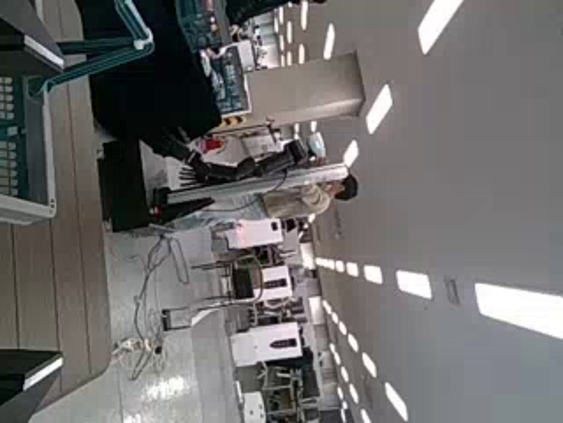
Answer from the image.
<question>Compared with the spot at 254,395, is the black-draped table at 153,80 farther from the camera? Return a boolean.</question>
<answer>false</answer>
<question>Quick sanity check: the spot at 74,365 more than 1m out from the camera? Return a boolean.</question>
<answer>false</answer>
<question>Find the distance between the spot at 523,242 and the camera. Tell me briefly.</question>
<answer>The spot at 523,242 sits 2.69m from the camera.</answer>
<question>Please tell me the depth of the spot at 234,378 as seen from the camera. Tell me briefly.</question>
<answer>The spot at 234,378 appears at a camera distance of 5.51m.</answer>
